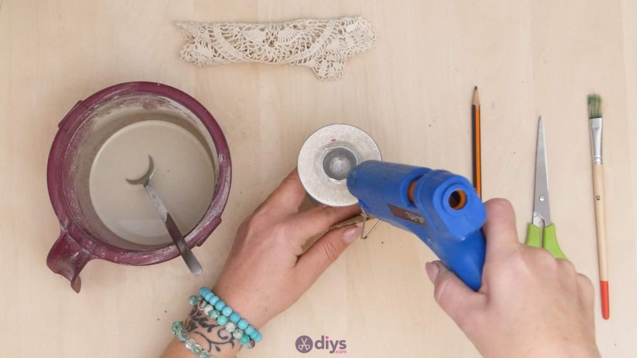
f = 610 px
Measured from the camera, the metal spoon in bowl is 493 mm away.
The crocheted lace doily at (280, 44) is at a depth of 543 mm.
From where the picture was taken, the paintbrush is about 546 mm away.
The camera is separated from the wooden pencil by 545 mm.
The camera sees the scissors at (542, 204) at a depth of 549 mm.
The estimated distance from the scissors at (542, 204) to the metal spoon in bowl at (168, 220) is 326 mm.
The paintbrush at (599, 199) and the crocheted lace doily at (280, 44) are 316 mm apart.
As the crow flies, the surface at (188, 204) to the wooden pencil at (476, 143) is 258 mm.
